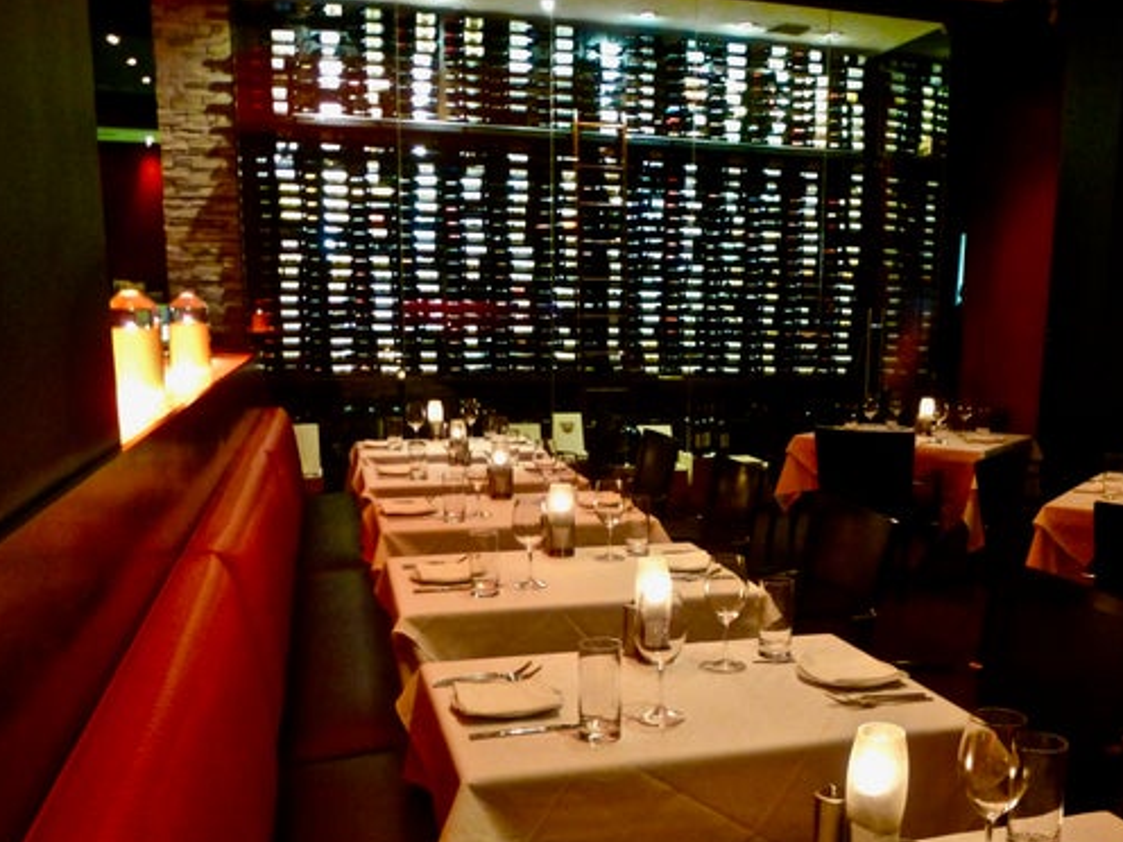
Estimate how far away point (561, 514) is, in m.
3.49
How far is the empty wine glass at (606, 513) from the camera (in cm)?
364.5
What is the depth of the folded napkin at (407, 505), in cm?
429.3
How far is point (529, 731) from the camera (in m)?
2.03
